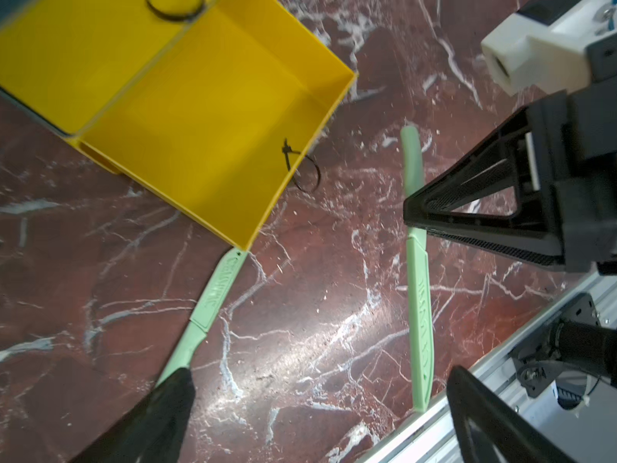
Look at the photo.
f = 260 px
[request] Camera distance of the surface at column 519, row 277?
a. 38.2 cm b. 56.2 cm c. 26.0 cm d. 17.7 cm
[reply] a.
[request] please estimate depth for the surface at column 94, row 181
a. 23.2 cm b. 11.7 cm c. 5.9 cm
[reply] a.
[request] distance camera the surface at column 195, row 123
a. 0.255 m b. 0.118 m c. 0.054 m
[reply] a.
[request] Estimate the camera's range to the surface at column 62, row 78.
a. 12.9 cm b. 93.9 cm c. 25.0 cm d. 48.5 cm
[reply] a.
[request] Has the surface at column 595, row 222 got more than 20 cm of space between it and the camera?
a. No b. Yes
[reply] a.
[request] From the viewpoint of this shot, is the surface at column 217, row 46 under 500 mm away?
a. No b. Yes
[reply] b.
